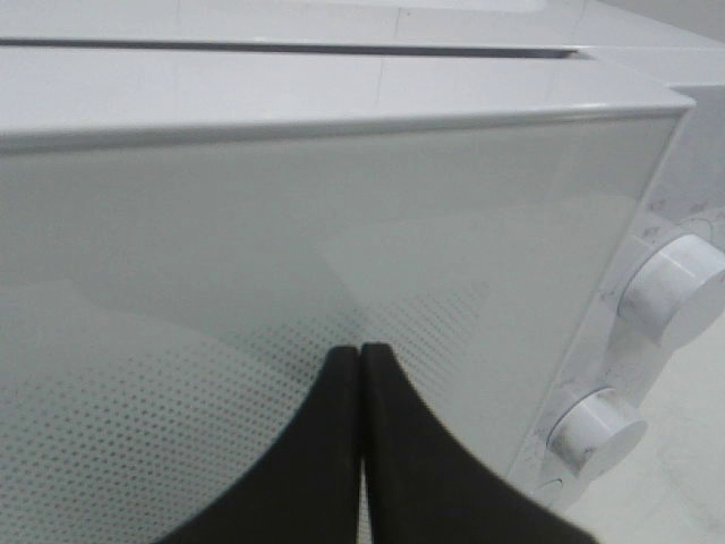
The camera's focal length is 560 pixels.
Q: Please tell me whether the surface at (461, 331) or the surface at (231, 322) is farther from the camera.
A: surface at (461, 331)
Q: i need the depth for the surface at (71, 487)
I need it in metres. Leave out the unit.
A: 0.107
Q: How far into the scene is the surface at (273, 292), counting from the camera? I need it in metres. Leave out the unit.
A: 0.106
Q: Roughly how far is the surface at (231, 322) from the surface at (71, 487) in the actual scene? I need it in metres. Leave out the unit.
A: 0.044
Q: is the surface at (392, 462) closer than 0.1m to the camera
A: yes
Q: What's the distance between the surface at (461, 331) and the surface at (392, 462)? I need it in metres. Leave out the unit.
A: 0.071
